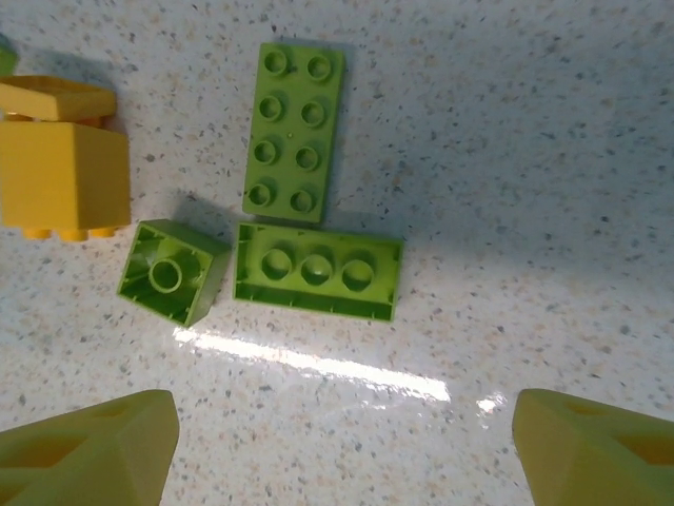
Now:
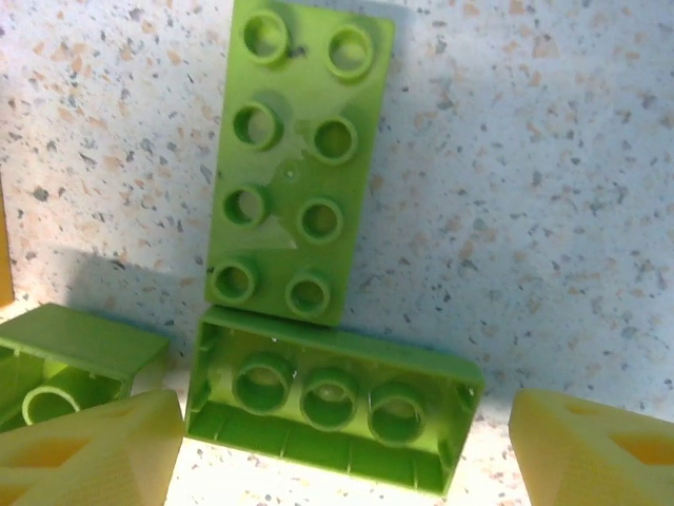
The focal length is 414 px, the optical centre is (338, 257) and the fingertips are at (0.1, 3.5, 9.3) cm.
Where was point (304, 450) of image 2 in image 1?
[304, 302]
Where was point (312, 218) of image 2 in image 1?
[301, 157]
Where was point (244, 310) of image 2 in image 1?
[265, 215]
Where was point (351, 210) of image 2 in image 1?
[323, 152]
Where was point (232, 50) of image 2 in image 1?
[258, 70]
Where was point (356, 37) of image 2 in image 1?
[322, 60]
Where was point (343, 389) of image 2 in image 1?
[325, 260]
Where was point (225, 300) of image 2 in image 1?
[254, 207]
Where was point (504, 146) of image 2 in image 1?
[413, 117]
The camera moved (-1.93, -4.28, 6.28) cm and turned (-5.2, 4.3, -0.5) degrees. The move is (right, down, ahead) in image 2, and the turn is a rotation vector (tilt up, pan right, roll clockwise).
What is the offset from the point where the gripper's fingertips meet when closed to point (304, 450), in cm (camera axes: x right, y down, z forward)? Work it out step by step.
Same point in image 1: (304, 302)
Lens distortion: small
Corrected for the turn = (304, 302) rotated by (5.2, -4.3, 0.5) degrees = (273, 264)
Parallax in y = 264 − 450 = -186 px
Pixels from centre = 264 − 257 = 7 px
Depth = (focal length × move down − pixels from centre × move ahead) / parallax = (414 × (-4.28) − 7 × 6.28) / (-186) = (-1771.92 − 43.96) / (-186) = -1815.88 / (-186) = 9.8 cm
Right of the camera = (x − centre x) × depth / focal length = (304 − 338) × 9.8 / 414 = -0.8 cm
Down from the camera = (y − centre y) × depth / focal length = (450 − 257) × 9.8 / 414 = 4.6 cm
Offset = (right, down, depth) − fingertips = (-0.8, 4.6, 9.8) − (0.1, 3.5, 9.3) = (-0.9, 1.1, 0.5) cm
Is that point where the fingertips would close? maybe
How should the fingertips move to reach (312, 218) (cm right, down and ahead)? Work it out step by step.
Same point in image 1: (301, 157)
Lens distortion: small
Corrected for the turn = (301, 157) rotated by (5.2, -4.3, 0.5) degrees = (269, 115)
Parallax in y = 115 − 218 = -103 px
Pixels from centre = 115 − 257 = -142 px
Depth = (focal length × move down − pixels from centre × move ahead) / parallax = (414 × (-4.28) − (-142) × 6.28) / (-103) = (-1771.92 − (-891.76)) / (-103) = -880.16 / (-103) = 8.5 cm
Right of the camera = (x − centre x) × depth / focal length = (312 − 338) × 8.5 / 414 = -0.5 cm
Down from the camera = (y − centre y) × depth / focal length = (218 − 257) × 8.5 / 414 = -0.8 cm
Offset = (right, down, depth) − fingertips = (-0.5, -0.8, 8.5) − (0.1, 3.5, 9.3) = (-0.6, -4.3, -0.8) cm
Is that point where the fingertips would close? no
